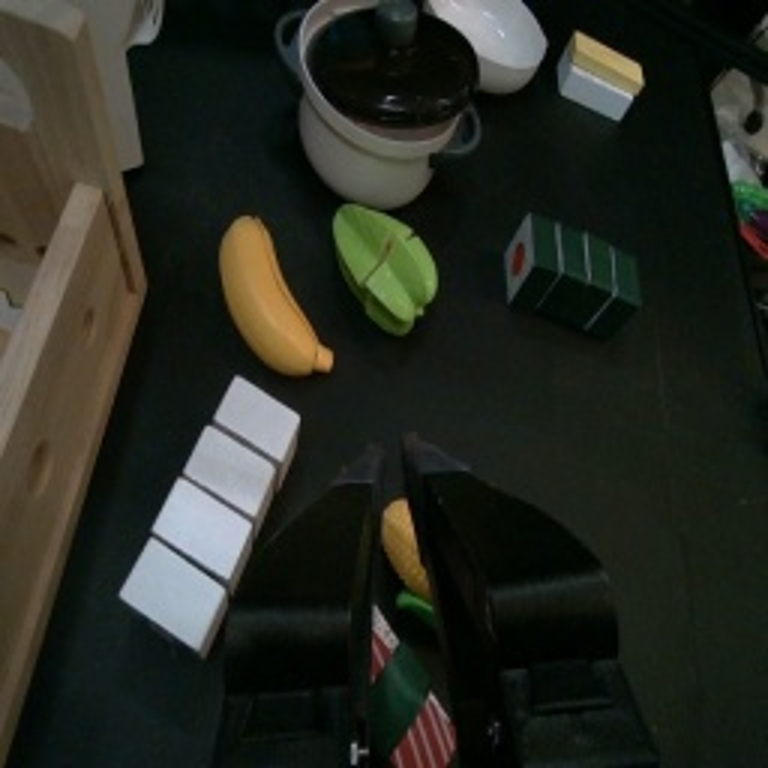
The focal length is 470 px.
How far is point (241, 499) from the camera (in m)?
0.215
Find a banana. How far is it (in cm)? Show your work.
Position in the image: (262, 307)
Edge pixels: (234, 320), (289, 291)
Size in pixels = √((289 - 234)² + (320 - 291)²) = 62 px
Real size ≈ 3.4 cm
Depth = focal length · real size / size in pixels = 470 · 3.4 / 62 = 25.8 cm
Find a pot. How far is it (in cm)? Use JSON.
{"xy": [367, 163], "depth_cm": 30.7}
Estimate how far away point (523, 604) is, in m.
0.071
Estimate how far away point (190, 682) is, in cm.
22.0
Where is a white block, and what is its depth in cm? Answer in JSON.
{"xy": [163, 589], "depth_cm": 19.4}
